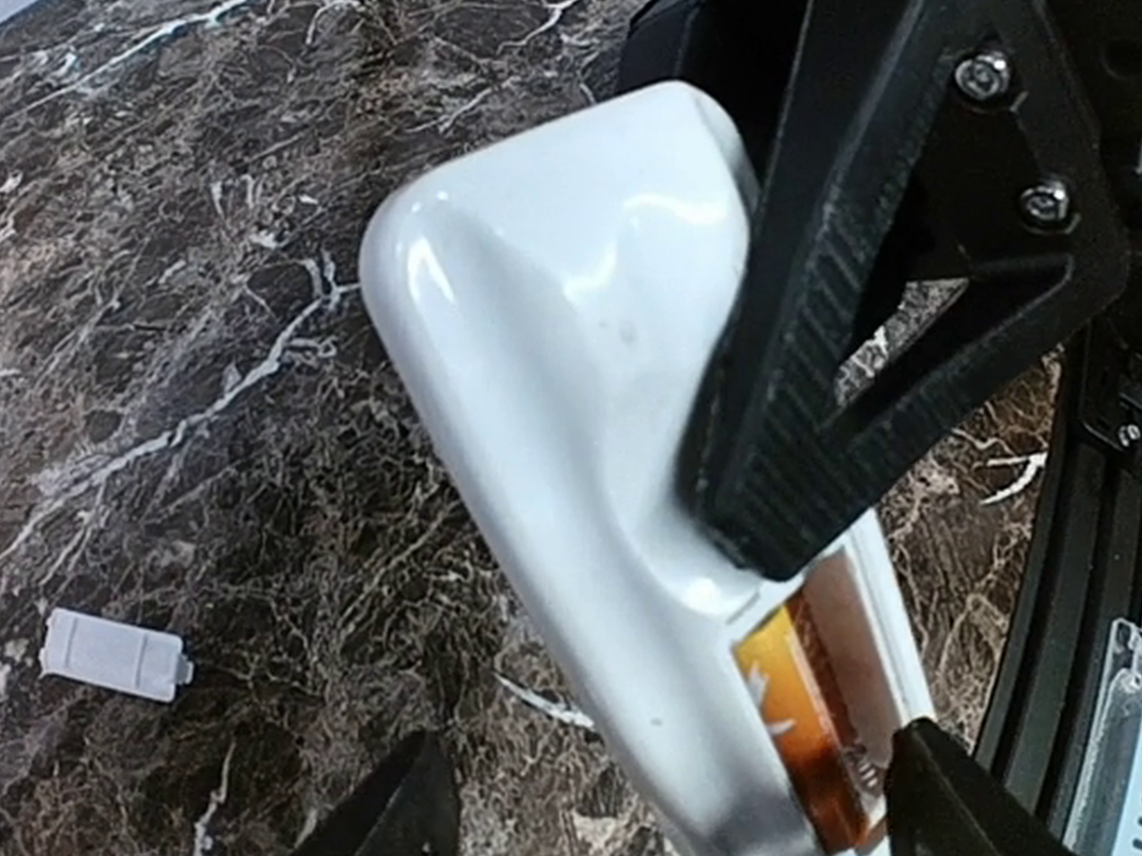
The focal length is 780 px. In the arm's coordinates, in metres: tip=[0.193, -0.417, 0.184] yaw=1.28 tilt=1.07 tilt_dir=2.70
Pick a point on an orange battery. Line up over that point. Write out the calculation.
Orange battery: at (782, 662)
Where the gripper would land: (675, 765)
Error right in the image ≈ 0.010 m
Error up in the image ≈ 0.011 m
Image right, in the arm's axes = (cos(yaw), sin(yaw)) = (cos(1.28), sin(1.28)) = (0.287, 0.958)
Image up, in the arm's axes = (-sin(yaw), cos(yaw)) = (-0.958, 0.287)
Move = error right · image right + error up · image up = 0.010 · (0.287, 0.958) + 0.011 · (-0.958, 0.287) = (-0.008, 0.013) m
New position = tip + move = (0.193, -0.417) + (-0.008, 0.013) = (0.185, -0.404) m
Length of the move = √((-0.008)² + 0.013²) = 0.015 m
Lined up before the move (within 0.02 m)? 0.015 < 0.02, so yes
